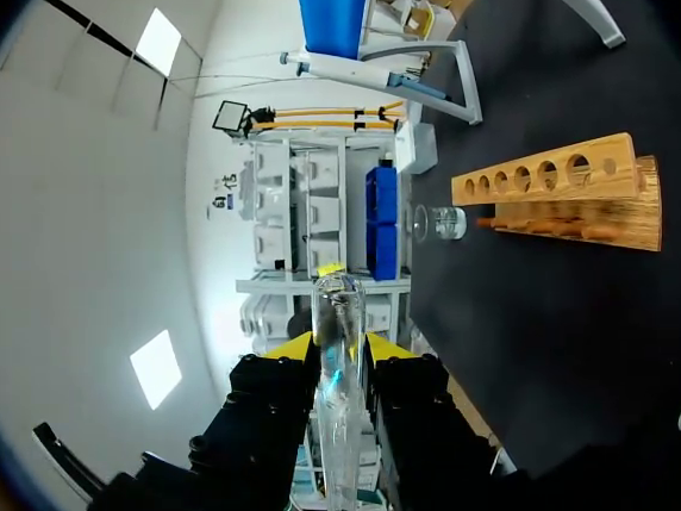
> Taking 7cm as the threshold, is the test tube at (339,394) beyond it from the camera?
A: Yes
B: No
A: Yes
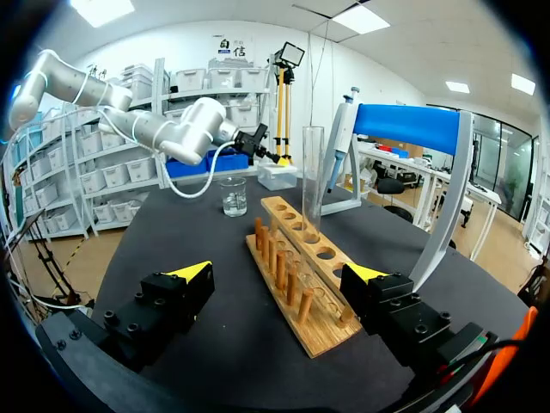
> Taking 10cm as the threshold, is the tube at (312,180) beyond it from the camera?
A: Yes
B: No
A: Yes
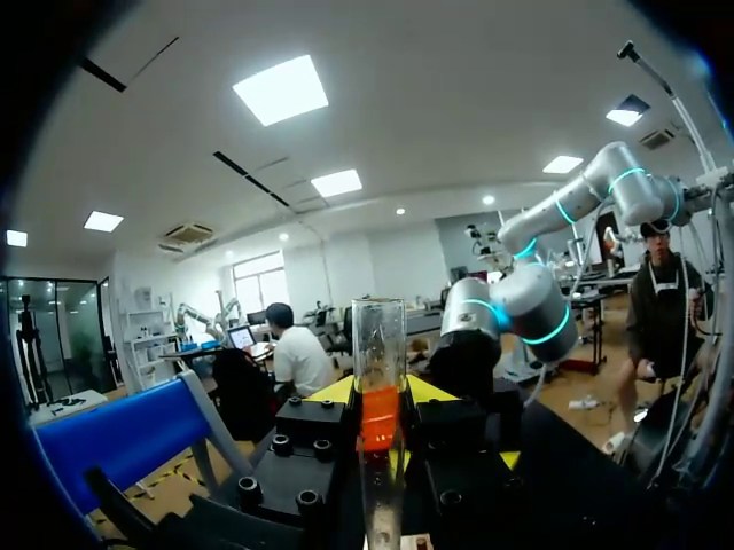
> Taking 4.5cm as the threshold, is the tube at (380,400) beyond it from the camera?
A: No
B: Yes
B: Yes
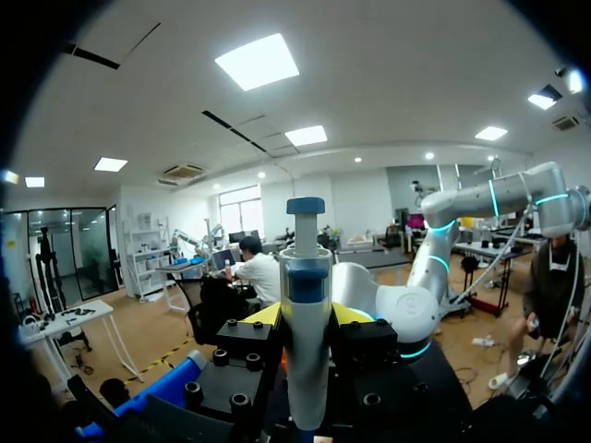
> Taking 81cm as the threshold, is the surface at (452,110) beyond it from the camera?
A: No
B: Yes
B: Yes
